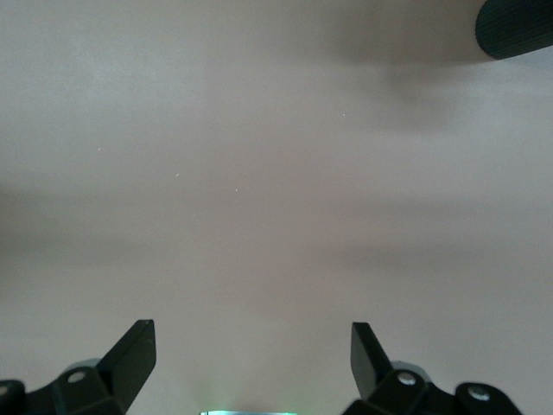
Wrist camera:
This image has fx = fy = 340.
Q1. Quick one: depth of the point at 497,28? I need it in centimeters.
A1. 45.1 centimeters

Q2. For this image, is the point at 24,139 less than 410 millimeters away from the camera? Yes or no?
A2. no

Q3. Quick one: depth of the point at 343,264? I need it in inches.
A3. 23.2 inches

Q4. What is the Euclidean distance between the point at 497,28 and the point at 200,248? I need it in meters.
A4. 0.551 meters

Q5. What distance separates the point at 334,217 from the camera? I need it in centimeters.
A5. 56.9 centimeters

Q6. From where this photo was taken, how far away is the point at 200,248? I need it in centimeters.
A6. 57.9 centimeters

